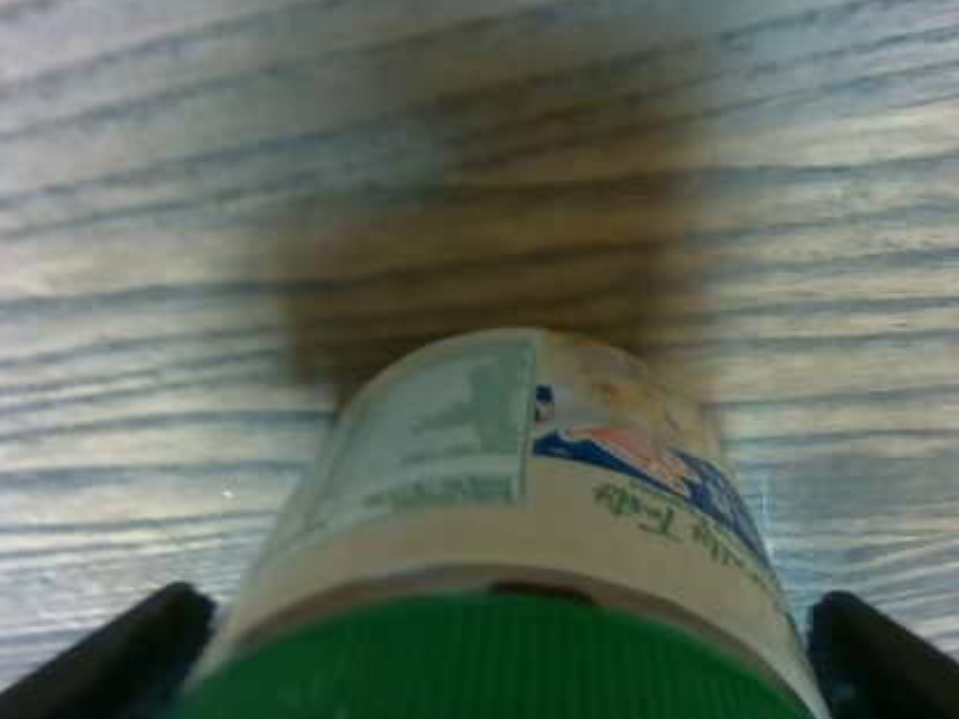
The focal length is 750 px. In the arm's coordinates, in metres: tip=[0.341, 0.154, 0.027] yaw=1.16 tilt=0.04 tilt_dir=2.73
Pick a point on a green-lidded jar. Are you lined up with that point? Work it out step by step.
Green-lidded jar: at (514, 606)
Going straight down, the gripper lands at: (530, 485)
Gap right in the picture ≈ 0.000 m
Gap up in the picture ≈ 0.026 m (measured parallel to the ground, though from here the point appears below the landing spot)
Picture right, in the arm's axes = (cos(yaw), sin(yaw)) = (cos(1.16), sin(1.16)) = (0.399, 0.917)
Picture up, in the arm's axes = (-sin(yaw), cos(yaw)) = (-0.917, 0.399)
Move = gap right × picture right + gap up × picture up = 0.000 × (0.399, 0.917) + 0.026 × (-0.917, 0.399) = (-0.024, 0.010) m
Goal = tip + move = (0.341, 0.154) + (-0.024, 0.010) = (0.317, 0.164) m
Distance to move = √((-0.024)² + 0.010²) = 0.026 m
Lined up (within 0.02 m)? 0.026 ≥ 0.02, so no
